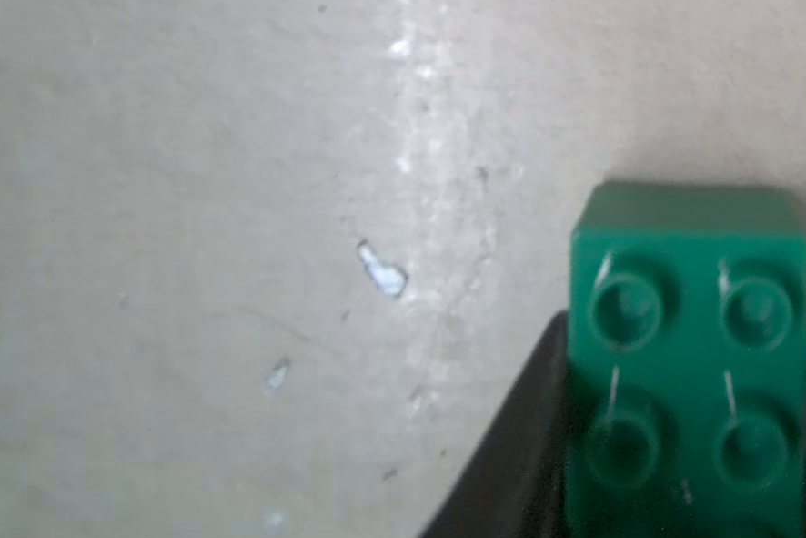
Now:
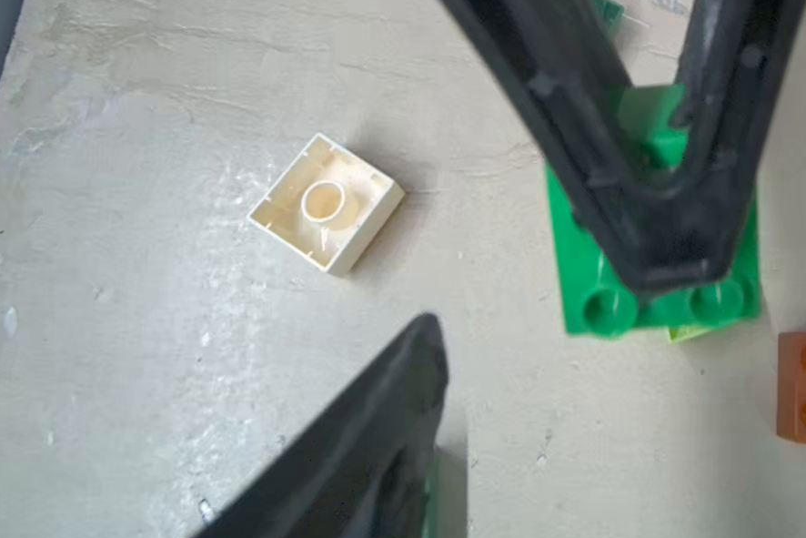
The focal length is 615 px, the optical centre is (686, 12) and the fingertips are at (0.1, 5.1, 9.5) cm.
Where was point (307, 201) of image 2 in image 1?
out of view
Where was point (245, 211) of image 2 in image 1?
out of view
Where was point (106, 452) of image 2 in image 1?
[195, 135]
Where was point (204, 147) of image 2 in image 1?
out of view
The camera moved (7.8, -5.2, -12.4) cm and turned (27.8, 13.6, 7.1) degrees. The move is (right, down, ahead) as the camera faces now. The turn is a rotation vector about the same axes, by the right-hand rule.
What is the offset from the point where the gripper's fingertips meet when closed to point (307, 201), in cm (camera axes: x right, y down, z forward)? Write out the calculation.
In image 1: out of view, so can't triangulate
Depth ≈ 20.3 cm
Right of the camera ≈ -12.6 cm
Down from the camera ≈ 5.8 cm
From the fingertips = (right, down, depth) - fingertips = (-12.6, 5.8, 20.3) - (0.1, 5.1, 9.5) = (-12.7, 0.7, 10.8) cm
Between the fingers? no
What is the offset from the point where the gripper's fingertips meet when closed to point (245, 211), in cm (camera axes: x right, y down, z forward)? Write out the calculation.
In image 1: out of view, so can't triangulate
Depth ≈ 21.5 cm
Right of the camera ≈ -15.5 cm
Down from the camera ≈ 6.5 cm
From the fingertips = (right, down, depth) - fingertips = (-15.5, 6.5, 21.5) - (0.1, 5.1, 9.5) = (-15.6, 1.4, 12.0) cm
Between the fingers? no
